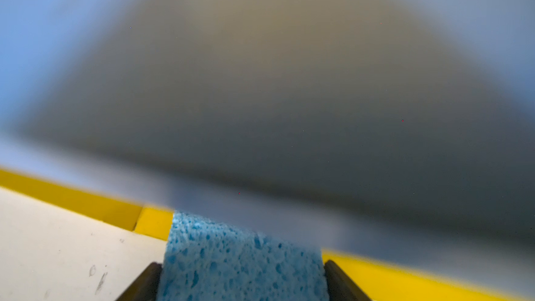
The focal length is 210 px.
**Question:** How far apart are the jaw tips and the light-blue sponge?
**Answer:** 17 mm

